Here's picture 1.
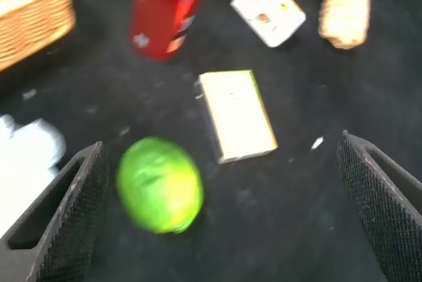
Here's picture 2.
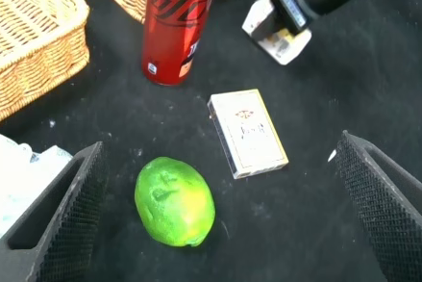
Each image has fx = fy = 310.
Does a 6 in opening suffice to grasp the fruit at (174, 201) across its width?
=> Yes.
